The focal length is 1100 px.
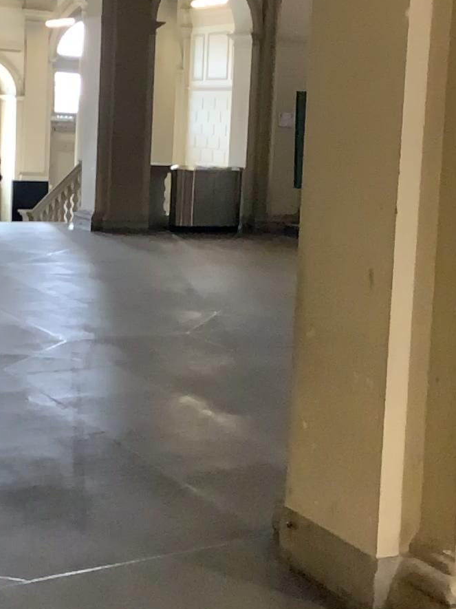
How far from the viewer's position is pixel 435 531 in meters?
3.81

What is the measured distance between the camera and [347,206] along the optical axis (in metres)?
3.84

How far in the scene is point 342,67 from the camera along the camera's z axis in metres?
3.80

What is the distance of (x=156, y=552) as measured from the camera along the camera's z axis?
430 centimetres

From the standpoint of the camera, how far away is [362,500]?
3.87m

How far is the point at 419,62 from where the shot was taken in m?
3.61
